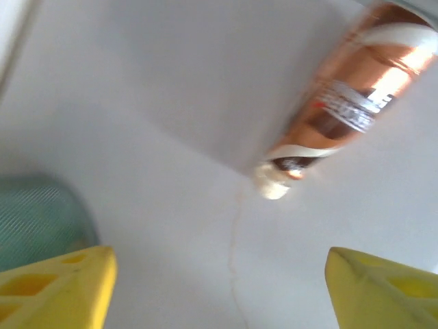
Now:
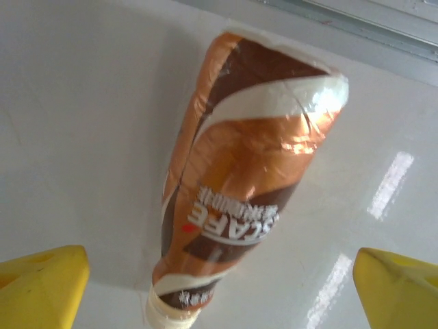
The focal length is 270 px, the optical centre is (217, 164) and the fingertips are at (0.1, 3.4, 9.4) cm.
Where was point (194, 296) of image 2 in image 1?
[296, 165]
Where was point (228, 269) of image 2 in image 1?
[327, 148]
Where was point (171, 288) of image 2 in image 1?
[284, 154]
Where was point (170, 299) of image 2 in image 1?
[281, 162]
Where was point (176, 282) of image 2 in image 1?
[290, 150]
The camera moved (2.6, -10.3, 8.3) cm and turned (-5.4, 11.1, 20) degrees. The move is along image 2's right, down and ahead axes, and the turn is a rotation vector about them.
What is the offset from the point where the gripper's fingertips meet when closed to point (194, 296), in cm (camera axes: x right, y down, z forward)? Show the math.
Match in image 1: (296, 165)
Lens distortion: small
Without the rotation = (296, 165) rotated by (5.4, -11.1, -20) degrees = (234, 123)
Parallax in y = 123 - 296 = -173 px
Pixels from centre = 123 - 164 = -41 px
Depth = (focal length · move down - pixels from centre · move ahead) / parallax = (270 · (-10.3) - (-41) · 8.3) / (-173) = (-2781 - (-340.3)) / (-173) = -2440.7 / (-173) = 14.1 cm
Right of the camera = (x - centre x) · depth / focal length = (194 - 217) · 14.1 / 270 = -1.2 cm
Down from the camera = (y - centre y) · depth / focal length = (296 - 164) · 14.1 / 270 = 6.9 cm
From the fingertips = (right, down, depth) - fingertips = (-1.2, 6.9, 14.1) - (0.1, 3.4, 9.4) = (-1.3, 3.5, 4.7) cm
Between the fingers? no
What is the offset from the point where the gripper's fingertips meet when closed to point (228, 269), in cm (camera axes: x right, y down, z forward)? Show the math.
Match in image 1: (327, 148)
Lens distortion: small
Without the rotation = (327, 148) rotated by (5.4, -11.1, -20) degrees = (256, 98)
Parallax in y = 98 - 269 = -171 px
Pixels from centre = 98 - 164 = -66 px
Depth = (focal length · move down - pixels from centre · move ahead) / parallax = (270 · (-10.3) - (-66) · 8.3) / (-171) = (-2781 - (-547.8)) / (-171) = -2233.2 / (-171) = 13.1 cm
Right of the camera = (x - centre x) · depth / focal length = (228 - 217) · 13.1 / 270 = 0.5 cm
Down from the camera = (y - centre y) · depth / focal length = (269 - 164) · 13.1 / 270 = 5.1 cm
From the fingertips = (right, down, depth) - fingertips = (0.5, 5.1, 13.1) - (0.1, 3.4, 9.4) = (0.4, 1.7, 3.7) cm
Between the fingers? no
